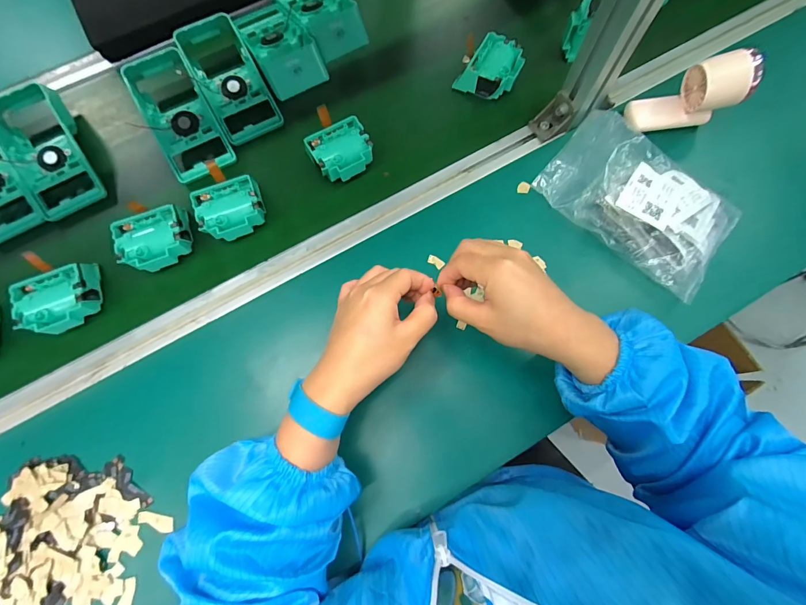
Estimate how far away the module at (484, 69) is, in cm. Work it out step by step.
Opposite edges: (514, 40), (475, 96)
Actual size: about 9.3 cm
Size in pixels = sqrt((514 - 475)^2 + (96 - 40)^2) = 68 px
Focal length: about 370 px
Distance from the camera = focal length * actual size / size in pixels = 370 * 9.3 / 68 = 50.6 cm
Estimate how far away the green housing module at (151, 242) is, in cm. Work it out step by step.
Opposite edges: (114, 253), (190, 228)
Actual size: about 9.7 cm
Size in pixels = sqrt((190 - 114)^2 + (253 - 228)^2) = 80 px
Distance from the camera = focal length * actual size / size in pixels = 370 * 9.7 / 80 = 44.9 cm
